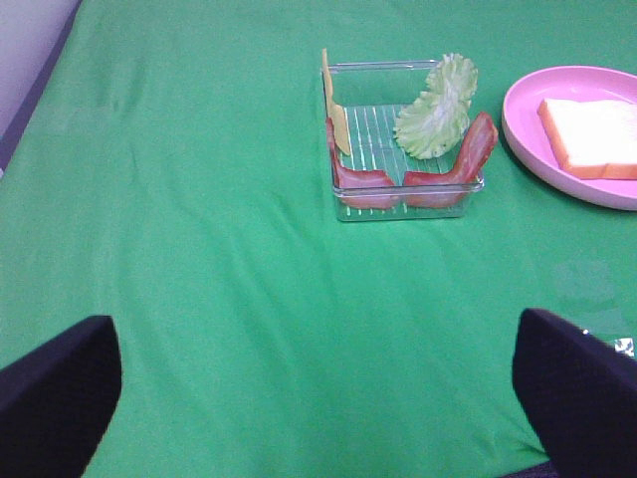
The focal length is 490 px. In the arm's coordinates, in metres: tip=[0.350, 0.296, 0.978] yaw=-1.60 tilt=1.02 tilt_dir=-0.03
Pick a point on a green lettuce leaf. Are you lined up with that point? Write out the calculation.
Green lettuce leaf: pixel (430, 126)
Where the gripper would land if lowered vertically: below the picture
Error right in the picture ~ 0.120 m
Error up in the picture ~ 0.329 m
Picture right, in the arm's axes = (cos(yaw), sin(yaw)) = (cos(-1.60), sin(-1.60)) = (-0.029, -1.000)
Picture up, in the arm's axes = (-sin(yaw), cos(yaw)) = (1.000, -0.029)
Move = error right * picture right + error up * picture up = 0.120 * (-0.029, -1.000) + 0.329 * (1.000, -0.029) = (0.326, -0.130) m
Goal = tip + move = (0.350, 0.296) + (0.326, -0.130) = (0.676, 0.166) m
Length of the move = sqrt(0.326**2 + (-0.130)**2) = 0.351 m
Lined up (within 0.02 m)? 0.351 >= 0.02, so no
